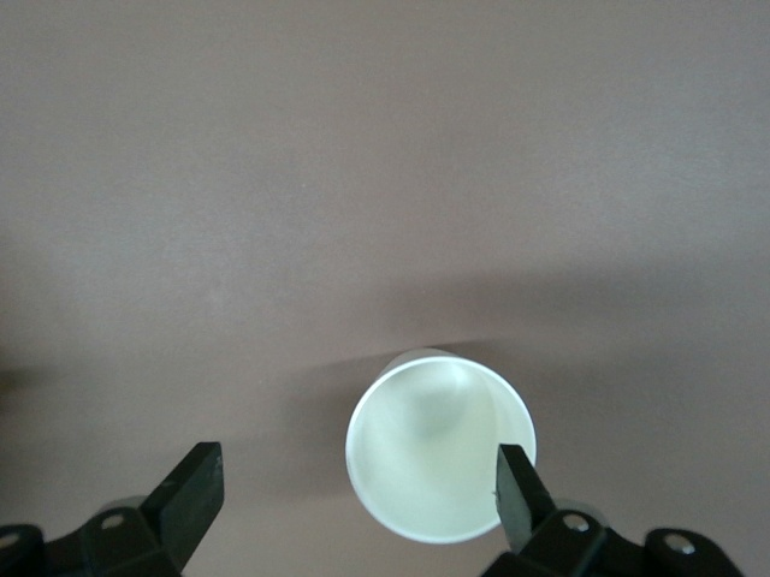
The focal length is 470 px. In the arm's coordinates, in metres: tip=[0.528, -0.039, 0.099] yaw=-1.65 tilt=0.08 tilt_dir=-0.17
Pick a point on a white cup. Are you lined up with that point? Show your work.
White cup: at (431, 421)
Where the gripper would land: (365, 432)
Gap right in the image ≈ 0.035 m
Gap up in the image ≈ -0.012 m, ignoring height (the point only appears above the landing spot because of the viewpoint)
Image right, in the arm's axes = (cos(yaw), sin(yaw)) = (cos(-1.65), sin(-1.65)) = (-0.079, -0.997)
Image up, in the arm's axes = (-sin(yaw), cos(yaw)) = (0.997, -0.079)
Move = gap right · image right + gap up · image up = 0.035 · (-0.079, -0.997) + (-0.012) · (0.997, -0.079) = (-0.015, -0.034) m
New position = tip + move = (0.528, -0.039) + (-0.015, -0.034) = (0.513, -0.073) m
Distance to move = √((-0.015)² + (-0.034)²) = 0.037 m
Lined up (within 0.02 m)? 0.037 ≥ 0.02, so no
